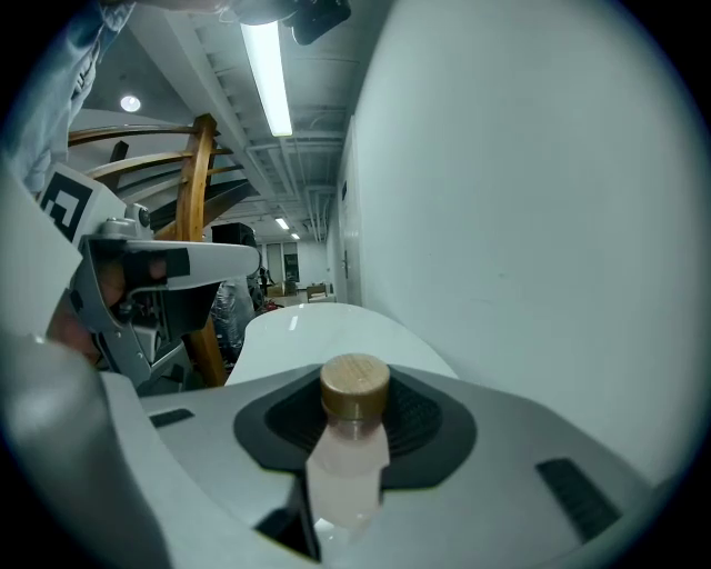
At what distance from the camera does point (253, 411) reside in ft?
0.158

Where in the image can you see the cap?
[356,386]

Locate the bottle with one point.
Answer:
(350,461)
